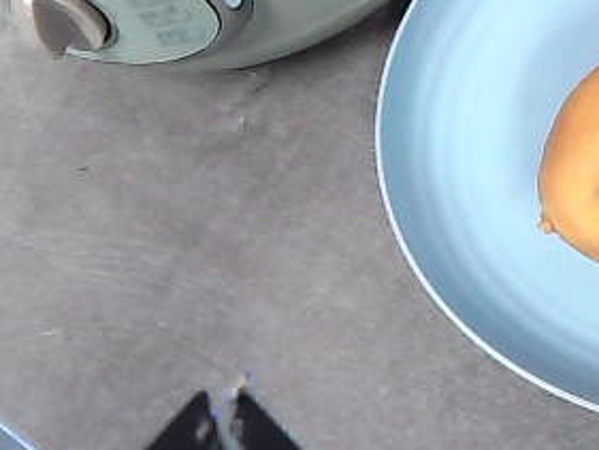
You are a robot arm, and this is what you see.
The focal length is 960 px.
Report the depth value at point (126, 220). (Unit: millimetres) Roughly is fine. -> Close to 390 mm.
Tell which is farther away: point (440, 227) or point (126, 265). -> The more distant is point (126, 265).
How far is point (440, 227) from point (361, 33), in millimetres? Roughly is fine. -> Best guess: 91 mm.
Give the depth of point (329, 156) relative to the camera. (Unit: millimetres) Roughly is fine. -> Roughly 367 mm.
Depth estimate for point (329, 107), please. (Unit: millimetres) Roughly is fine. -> I'd say 373 mm.
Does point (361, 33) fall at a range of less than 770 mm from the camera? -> Yes
